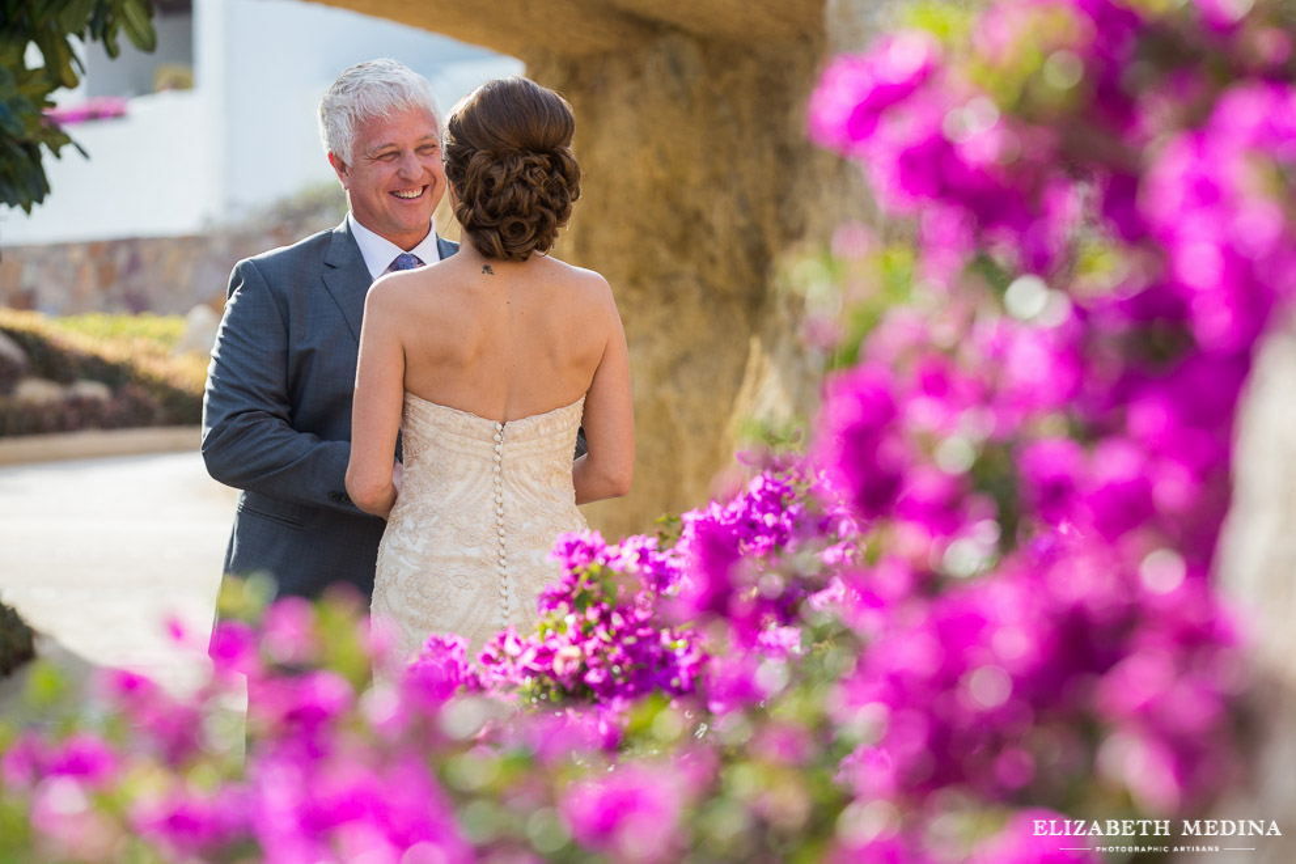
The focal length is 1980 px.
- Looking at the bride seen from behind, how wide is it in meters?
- Around 0.36 m.
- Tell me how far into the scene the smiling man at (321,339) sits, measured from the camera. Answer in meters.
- Around 2.83 m.
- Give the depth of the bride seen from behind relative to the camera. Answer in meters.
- Around 2.60 m.
